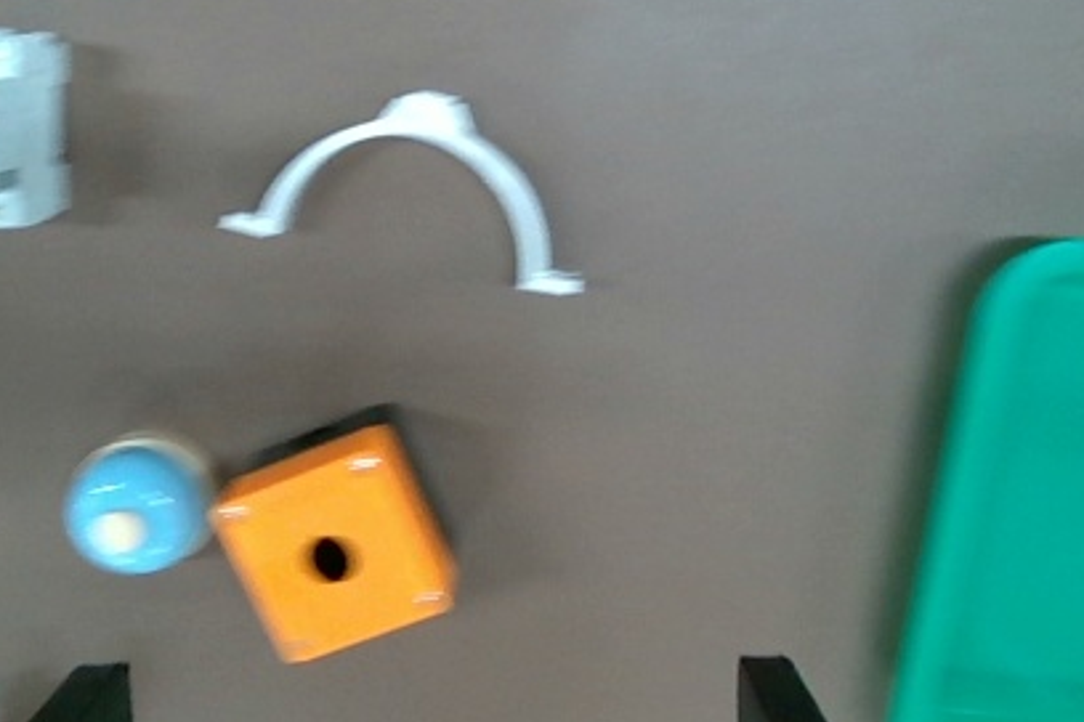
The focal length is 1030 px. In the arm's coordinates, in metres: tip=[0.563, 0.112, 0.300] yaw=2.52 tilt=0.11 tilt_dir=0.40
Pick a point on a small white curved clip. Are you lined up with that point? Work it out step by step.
Small white curved clip: pixel (434, 120)
Going straight down, the gripper lands at: (511, 295)
Error right in the picture ≈ -0.031 m
Error up in the picture ≈ 0.078 m
Picture right, in the arm's axes = (cos(yaw), sin(yaw)) = (cos(2.52), sin(2.52)) = (-0.813, 0.582)
Picture up, in the arm's axes = (-sin(yaw), cos(yaw)) = (-0.582, -0.813)
Move = error right × picture right + error up × picture up = -0.031 × (-0.813, 0.582) + 0.078 × (-0.582, -0.813) = (-0.020, -0.081) m
Target = tip + move = (0.563, 0.112) + (-0.020, -0.081) = (0.543, 0.031) m
Distance to move = √((-0.020)² + (-0.081)²) = 0.083 m
Lined up (within 0.02 m)? 0.083 ≥ 0.02, so no
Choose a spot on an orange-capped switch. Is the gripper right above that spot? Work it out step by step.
Orange-capped switch: pixel (328, 526)
Going straight down, the gripper lands at: (511, 295)
Error right in the picture ≈ -0.073 m
Error up in the picture ≈ -0.085 m
Picture right, in the arm's axes = (cos(yaw), sin(yaw)) = (cos(2.52), sin(2.52)) = (-0.813, 0.582)
Picture up, in the arm's axes = (-sin(yaw), cos(yaw)) = (-0.582, -0.813)
Move = error right × picture right + error up × picture up = -0.073 × (-0.813, 0.582) + (-0.085) × (-0.582, -0.813) = (0.109, 0.027) m
Target = tip + move = (0.563, 0.112) + (0.109, 0.027) = (0.672, 0.139) m
Distance to move = √(0.109² + 0.027²) = 0.112 m
Lined up (within 0.02 m)? 0.112 ≥ 0.02, so no
